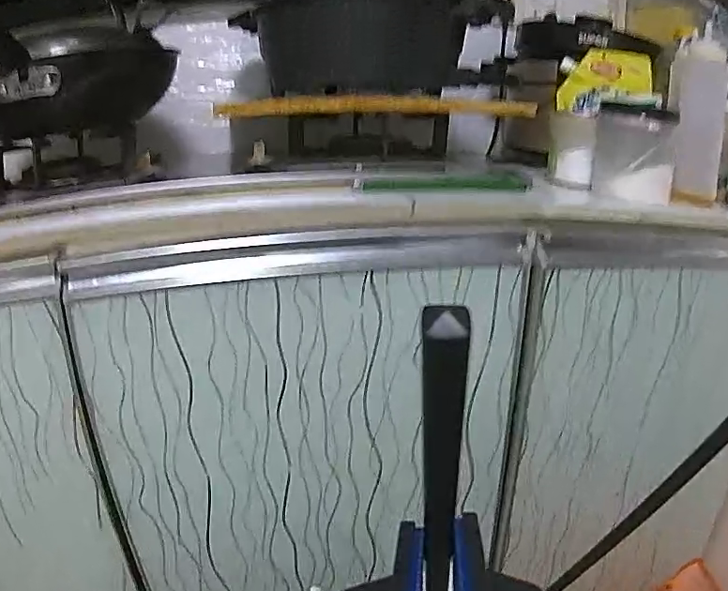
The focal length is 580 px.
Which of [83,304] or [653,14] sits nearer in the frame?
[83,304]

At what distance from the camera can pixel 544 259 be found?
547mm

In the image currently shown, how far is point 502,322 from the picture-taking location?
1.886ft

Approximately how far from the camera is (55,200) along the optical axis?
0.539 m

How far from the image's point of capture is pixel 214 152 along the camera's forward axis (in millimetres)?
1027

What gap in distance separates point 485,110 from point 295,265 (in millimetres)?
335

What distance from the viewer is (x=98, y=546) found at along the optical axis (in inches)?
21.98

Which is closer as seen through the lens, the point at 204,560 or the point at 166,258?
the point at 166,258

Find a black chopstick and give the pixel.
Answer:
[445,418]

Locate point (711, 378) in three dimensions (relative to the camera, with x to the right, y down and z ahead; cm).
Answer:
(45.5, 9.5, 65.5)

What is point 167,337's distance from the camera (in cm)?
51.1

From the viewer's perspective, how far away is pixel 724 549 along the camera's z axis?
2.499 ft

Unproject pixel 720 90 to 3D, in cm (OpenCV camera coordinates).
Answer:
(44.0, -28.7, 60.8)

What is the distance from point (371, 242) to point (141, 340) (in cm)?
22.9

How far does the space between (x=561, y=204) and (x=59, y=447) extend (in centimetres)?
56.7

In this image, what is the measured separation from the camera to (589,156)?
0.664 meters

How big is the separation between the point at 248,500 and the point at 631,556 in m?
0.579

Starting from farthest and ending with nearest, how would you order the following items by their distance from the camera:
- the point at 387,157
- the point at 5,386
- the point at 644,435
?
the point at 387,157
the point at 644,435
the point at 5,386
